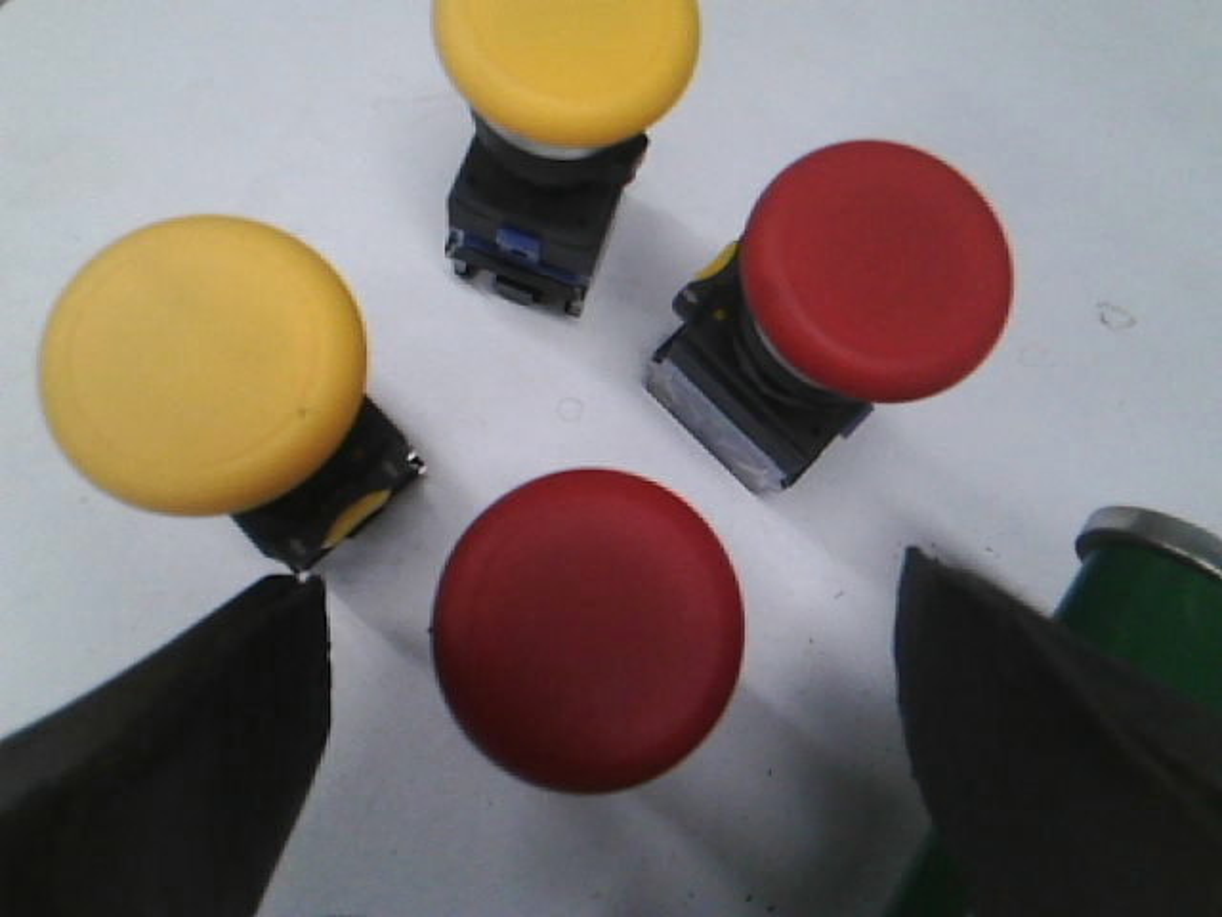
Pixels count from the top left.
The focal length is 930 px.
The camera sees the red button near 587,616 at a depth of 11.3 cm.
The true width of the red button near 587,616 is 3.8 cm.
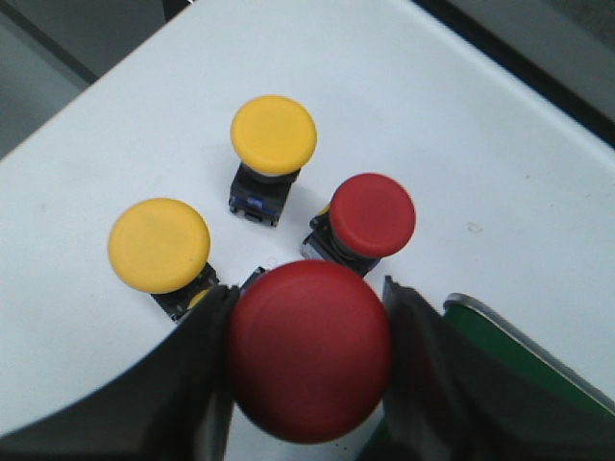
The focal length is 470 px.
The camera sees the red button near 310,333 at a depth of 10.4 cm.
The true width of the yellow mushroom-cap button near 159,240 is 3.8 cm.
